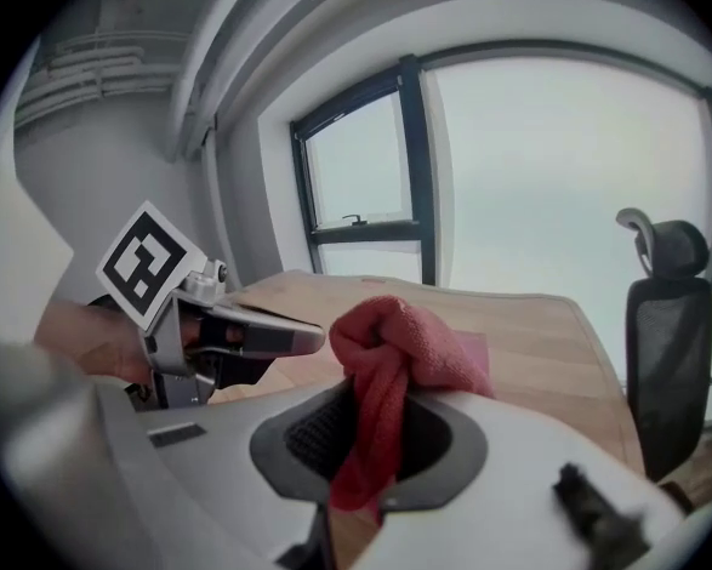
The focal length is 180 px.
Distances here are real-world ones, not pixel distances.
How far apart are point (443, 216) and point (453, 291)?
0.49 metres

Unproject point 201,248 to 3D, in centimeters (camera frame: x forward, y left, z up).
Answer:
(146.4, 146.7, 34.7)

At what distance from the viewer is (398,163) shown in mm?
863

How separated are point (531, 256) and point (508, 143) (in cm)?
51.9

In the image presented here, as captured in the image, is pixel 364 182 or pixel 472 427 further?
pixel 364 182

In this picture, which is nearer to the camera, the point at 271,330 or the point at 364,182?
the point at 271,330

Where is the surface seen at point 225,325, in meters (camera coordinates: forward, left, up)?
(0.120, 0.097, -0.030)

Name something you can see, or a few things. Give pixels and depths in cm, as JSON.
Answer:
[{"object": "book", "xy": [473, 343], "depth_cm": 21.6}, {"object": "cloth", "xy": [386, 341], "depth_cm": 8.6}]

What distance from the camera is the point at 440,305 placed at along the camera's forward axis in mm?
463

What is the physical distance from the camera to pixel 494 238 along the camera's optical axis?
713 mm

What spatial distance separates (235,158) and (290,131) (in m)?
0.55

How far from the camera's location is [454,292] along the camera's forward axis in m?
0.51

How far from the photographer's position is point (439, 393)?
0.07 m

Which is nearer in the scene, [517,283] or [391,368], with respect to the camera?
[391,368]

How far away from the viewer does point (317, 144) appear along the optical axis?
1.12 meters

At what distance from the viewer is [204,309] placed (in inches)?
4.28

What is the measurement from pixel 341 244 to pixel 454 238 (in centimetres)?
77.1

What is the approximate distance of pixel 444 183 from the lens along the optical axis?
2.486ft
